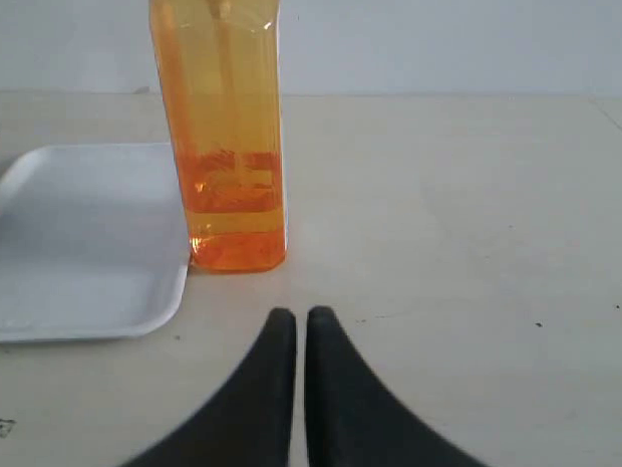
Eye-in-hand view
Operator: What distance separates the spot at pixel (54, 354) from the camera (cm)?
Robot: 31.6
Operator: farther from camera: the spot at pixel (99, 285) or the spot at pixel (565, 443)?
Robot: spot at pixel (99, 285)
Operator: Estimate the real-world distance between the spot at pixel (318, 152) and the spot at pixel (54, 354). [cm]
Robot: 31.9
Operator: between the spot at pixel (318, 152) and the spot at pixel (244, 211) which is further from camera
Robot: spot at pixel (318, 152)
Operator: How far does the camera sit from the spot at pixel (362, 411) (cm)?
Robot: 7.6
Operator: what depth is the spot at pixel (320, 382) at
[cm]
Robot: 8.6
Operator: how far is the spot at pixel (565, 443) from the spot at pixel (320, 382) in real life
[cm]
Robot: 24.3
